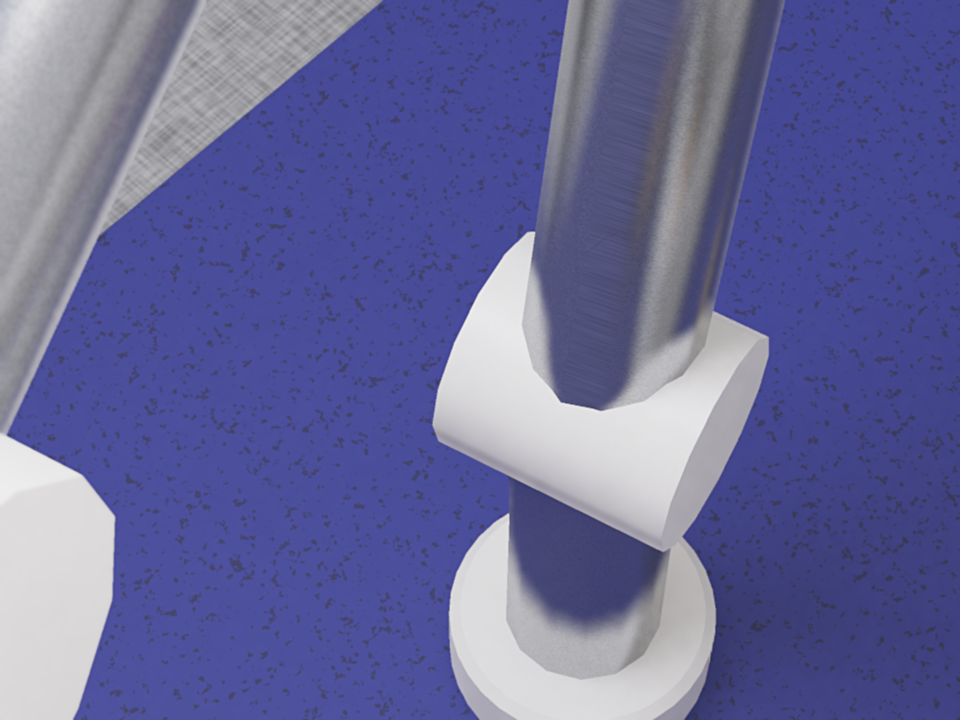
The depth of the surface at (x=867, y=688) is 1039 millimetres.
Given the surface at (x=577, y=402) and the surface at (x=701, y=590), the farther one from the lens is the surface at (x=701, y=590).
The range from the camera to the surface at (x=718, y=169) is 762 millimetres.
